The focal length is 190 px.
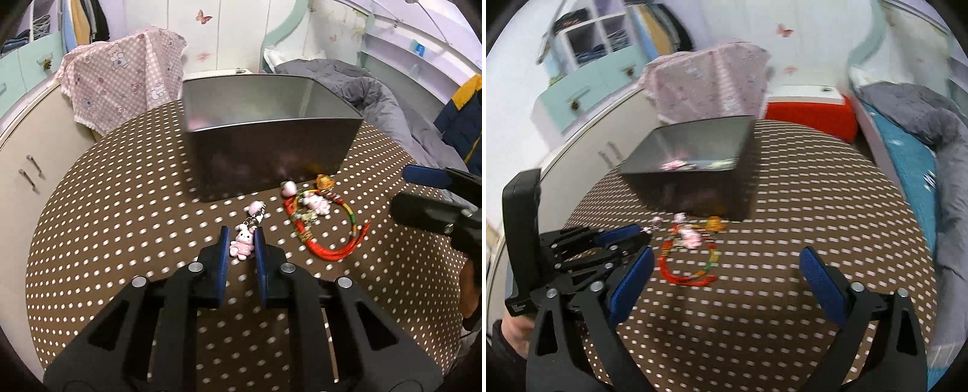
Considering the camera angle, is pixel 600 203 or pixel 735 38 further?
pixel 735 38

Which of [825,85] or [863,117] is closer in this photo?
[863,117]

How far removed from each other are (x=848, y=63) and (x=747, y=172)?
158.3 cm

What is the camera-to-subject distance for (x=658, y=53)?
89.0 cm

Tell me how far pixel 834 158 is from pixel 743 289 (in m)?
0.191

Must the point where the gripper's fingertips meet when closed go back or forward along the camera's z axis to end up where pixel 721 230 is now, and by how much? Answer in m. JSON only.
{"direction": "forward", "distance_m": 0.054}

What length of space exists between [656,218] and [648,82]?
3.295ft

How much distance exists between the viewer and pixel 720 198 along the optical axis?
164 mm

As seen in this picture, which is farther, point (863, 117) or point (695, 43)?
point (695, 43)

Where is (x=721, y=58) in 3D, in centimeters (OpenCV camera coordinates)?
(-2.3, -65.1, 70.5)

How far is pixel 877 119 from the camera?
2.300 ft

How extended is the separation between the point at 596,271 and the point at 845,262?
206 millimetres

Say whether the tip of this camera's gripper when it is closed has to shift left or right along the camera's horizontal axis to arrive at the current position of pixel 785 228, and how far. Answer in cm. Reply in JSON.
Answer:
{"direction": "right", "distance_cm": 5.5}

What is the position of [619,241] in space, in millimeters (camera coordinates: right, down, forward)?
(-107, 46, 162)

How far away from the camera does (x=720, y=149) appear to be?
0.784 feet

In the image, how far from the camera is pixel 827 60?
100.2 centimetres

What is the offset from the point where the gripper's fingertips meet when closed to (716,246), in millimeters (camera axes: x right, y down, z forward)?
(-9, 11, 43)

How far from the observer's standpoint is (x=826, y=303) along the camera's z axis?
7.0cm

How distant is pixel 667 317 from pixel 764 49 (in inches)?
60.36

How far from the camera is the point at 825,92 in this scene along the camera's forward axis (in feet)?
3.561

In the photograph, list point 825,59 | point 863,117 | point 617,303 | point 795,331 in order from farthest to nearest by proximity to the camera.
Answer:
point 825,59, point 863,117, point 795,331, point 617,303

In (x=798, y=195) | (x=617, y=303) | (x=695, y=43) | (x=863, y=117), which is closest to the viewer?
(x=617, y=303)

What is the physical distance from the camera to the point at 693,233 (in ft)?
0.592

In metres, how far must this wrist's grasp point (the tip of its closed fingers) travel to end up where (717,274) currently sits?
0.041

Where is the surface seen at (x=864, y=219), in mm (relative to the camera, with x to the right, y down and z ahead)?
(138, 22, 147)

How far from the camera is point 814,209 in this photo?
0.560 ft

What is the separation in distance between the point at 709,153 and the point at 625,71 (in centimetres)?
104.1
